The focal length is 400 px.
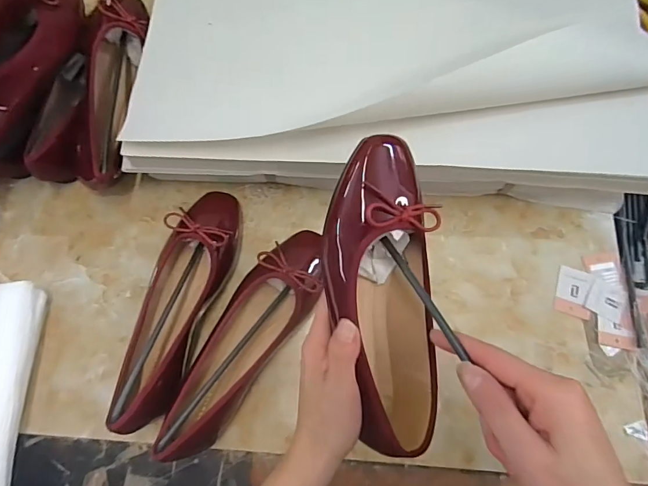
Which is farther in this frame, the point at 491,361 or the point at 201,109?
the point at 201,109

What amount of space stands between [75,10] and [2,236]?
0.893 ft

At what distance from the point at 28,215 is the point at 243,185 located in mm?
251

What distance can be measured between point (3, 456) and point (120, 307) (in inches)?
6.26

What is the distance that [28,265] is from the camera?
460 mm

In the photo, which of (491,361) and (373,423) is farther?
(373,423)

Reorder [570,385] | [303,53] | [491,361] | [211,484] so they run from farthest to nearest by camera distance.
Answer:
1. [303,53]
2. [211,484]
3. [491,361]
4. [570,385]

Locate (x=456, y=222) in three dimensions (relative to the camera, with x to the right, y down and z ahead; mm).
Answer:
(151, -24, 458)

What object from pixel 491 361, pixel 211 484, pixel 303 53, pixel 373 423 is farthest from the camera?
pixel 303 53

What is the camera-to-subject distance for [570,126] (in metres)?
0.452

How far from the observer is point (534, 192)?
0.457 m

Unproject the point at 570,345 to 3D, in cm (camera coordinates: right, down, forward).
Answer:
(25.8, 10.7, 42.2)

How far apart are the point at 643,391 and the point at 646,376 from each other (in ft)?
0.054

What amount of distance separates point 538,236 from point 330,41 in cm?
34.1

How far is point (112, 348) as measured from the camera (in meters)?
0.428

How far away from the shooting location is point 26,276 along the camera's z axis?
0.457m

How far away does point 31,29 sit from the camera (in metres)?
0.427

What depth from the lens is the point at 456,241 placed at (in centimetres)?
45.4

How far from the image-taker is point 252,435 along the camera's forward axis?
0.402 meters

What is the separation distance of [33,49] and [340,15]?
1.122ft

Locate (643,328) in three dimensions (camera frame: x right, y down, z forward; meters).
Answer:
(0.340, 0.091, 0.426)

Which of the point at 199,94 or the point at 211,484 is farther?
the point at 199,94

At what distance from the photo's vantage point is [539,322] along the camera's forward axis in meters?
0.429
